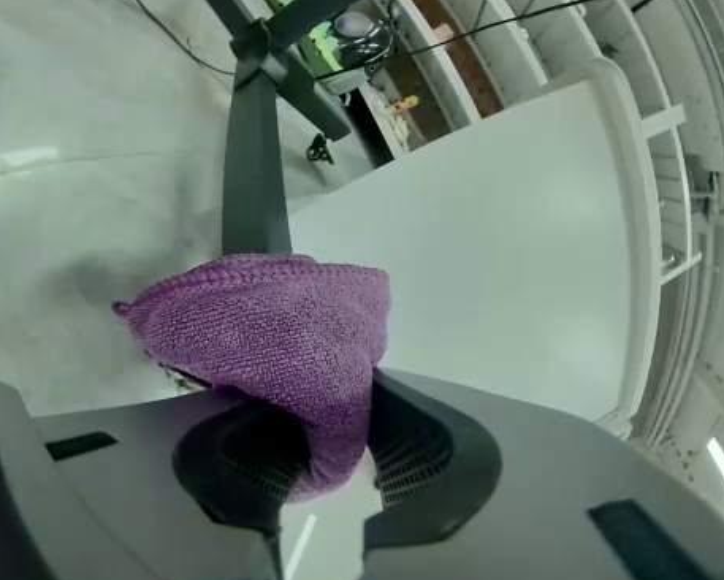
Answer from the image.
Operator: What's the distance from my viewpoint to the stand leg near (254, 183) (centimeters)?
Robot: 16.7 cm
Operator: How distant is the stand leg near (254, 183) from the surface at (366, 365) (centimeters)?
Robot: 16.1 cm
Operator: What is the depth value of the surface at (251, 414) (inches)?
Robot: 2.7 in
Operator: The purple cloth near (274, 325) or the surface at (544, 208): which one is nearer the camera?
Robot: the purple cloth near (274, 325)
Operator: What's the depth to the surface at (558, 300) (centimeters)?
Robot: 19.5 cm
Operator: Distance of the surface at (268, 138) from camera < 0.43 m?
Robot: yes
